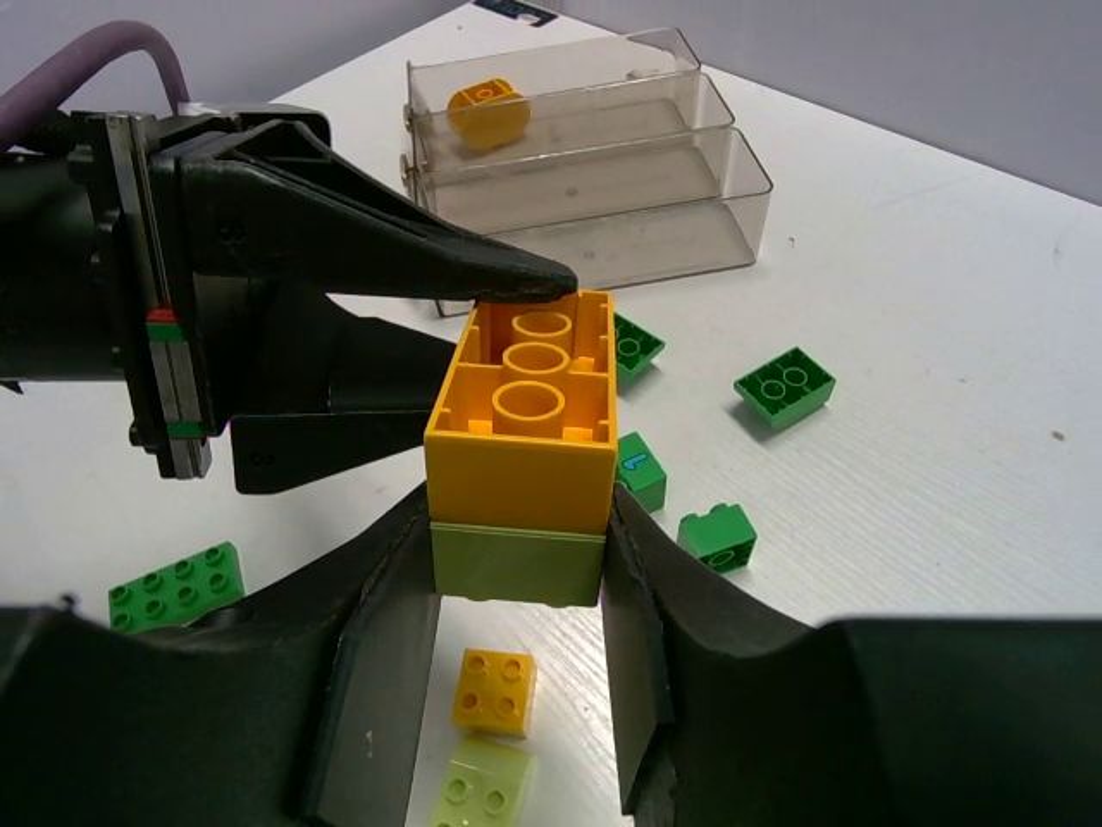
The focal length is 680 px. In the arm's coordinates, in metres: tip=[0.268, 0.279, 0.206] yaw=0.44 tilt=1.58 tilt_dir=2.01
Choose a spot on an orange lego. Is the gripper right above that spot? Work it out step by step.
Orange lego: pixel (522, 426)
Going straight down, the gripper lands at: (523, 498)
Gap right in the image ≈ 0.004 m
Gap up in the image ≈ -0.008 m, after correcting for the viewing angle (in raw pixels, the point is above the landing spot)
Image right, in the arm's axes = (cos(yaw), sin(yaw)) = (cos(0.44), sin(0.44)) = (0.905, 0.426)
Image up, in the arm's axes = (-sin(yaw), cos(yaw)) = (-0.426, 0.905)
Move = gap right × image right + gap up × image up = 0.004 × (0.905, 0.426) + (-0.008) × (-0.426, 0.905) = (0.007, -0.006) m
Goal = tip + move = (0.268, 0.279) + (0.007, -0.006) = (0.275, 0.273) m
Distance to move = √(0.007² + (-0.006)²) = 0.009 m
Lined up (within 0.02 m)? 0.009 < 0.02, so yes
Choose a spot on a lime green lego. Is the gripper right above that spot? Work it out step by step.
Lime green lego: pixel (479, 564)
Going straight down, the gripper lands at: (523, 498)
Gap right in the image ≈ -0.007 m
Gap up in the image ≈ -0.020 m
Image right, in the arm's axes = (cos(yaw), sin(yaw)) = (cos(0.44), sin(0.44)) = (0.905, 0.426)
Image up, in the arm's axes = (-sin(yaw), cos(yaw)) = (-0.426, 0.905)
Move = gap right × image right + gap up × image up = -0.007 × (0.905, 0.426) + (-0.020) × (-0.426, 0.905) = (0.002, -0.021) m
Goal = tip + move = (0.268, 0.279) + (0.002, -0.021) = (0.270, 0.258) m
Distance to move = √(0.002² + (-0.021)²) = 0.021 m
Lined up (within 0.02 m)? 0.021 ≥ 0.02, so no
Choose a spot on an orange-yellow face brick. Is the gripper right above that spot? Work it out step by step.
Orange-yellow face brick: pixel (495, 688)
Going straight down, the gripper lands at: (523, 498)
Gap right in the image ≈ -0.033 m
Gap up in the image ≈ 0.015 m, after correcting for the viewing angle (in raw pixels, the point is below the landing spot)
Image right, in the arm's axes = (cos(yaw), sin(yaw)) = (cos(0.44), sin(0.44)) = (0.905, 0.426)
Image up, in the arm's axes = (-sin(yaw), cos(yaw)) = (-0.426, 0.905)
Move = gap right × image right + gap up × image up = -0.033 × (0.905, 0.426) + 0.015 × (-0.426, 0.905) = (-0.036, 0.000) m
Goal = tip + move = (0.268, 0.279) + (-0.036, 0.000) = (0.232, 0.279) m
Distance to move = √((-0.036)² + 0.000²) = 0.036 m
Lined up (within 0.02 m)? 0.036 ≥ 0.02, so no
